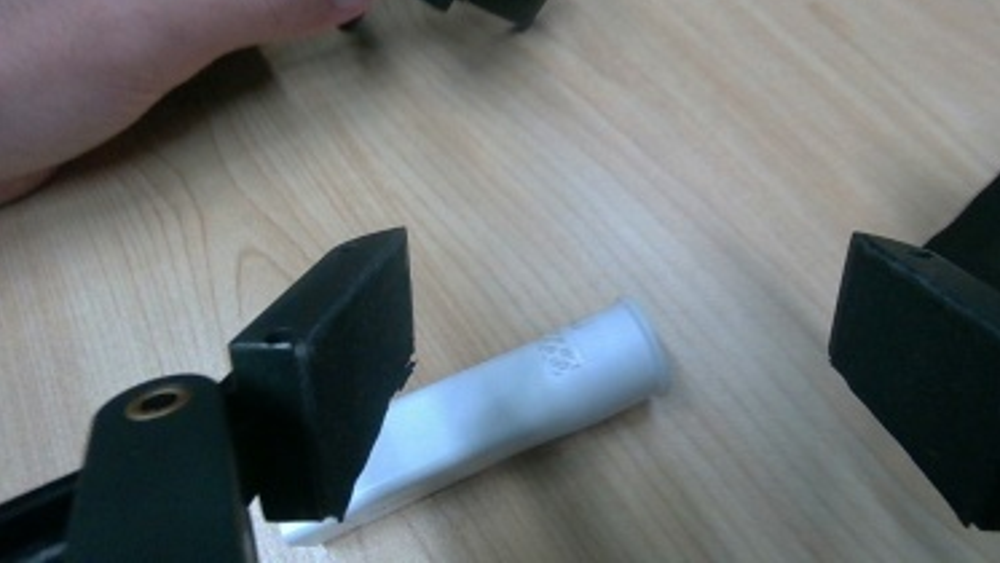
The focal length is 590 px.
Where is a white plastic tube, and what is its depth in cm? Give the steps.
Location: (572, 379)
Endpoints: (445, 380), (482, 466)
Apparent span = √((482 − 445)² + (466 − 380)²) = 94 px
Actual span ≈ 2.1 cm
Distance from the camera = focal length × actual span ÷ apparent span = 590 × 2.1 ÷ 94 = 13.2 cm
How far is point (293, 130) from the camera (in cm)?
19.2
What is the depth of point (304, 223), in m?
0.17
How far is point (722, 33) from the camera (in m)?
0.22
